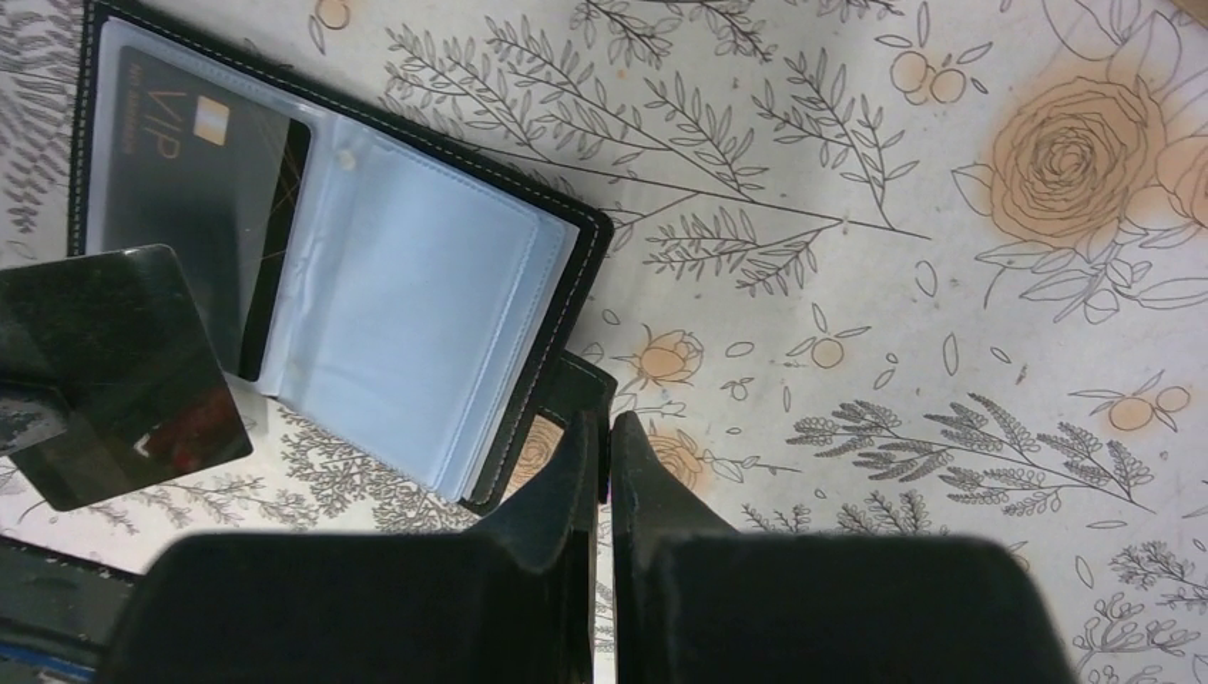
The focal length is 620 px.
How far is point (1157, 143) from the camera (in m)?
0.153
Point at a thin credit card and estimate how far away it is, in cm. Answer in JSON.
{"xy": [207, 164], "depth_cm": 17.3}
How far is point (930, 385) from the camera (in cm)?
18.1
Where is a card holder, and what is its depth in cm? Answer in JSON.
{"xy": [392, 292], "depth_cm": 18.1}
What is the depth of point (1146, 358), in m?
0.172
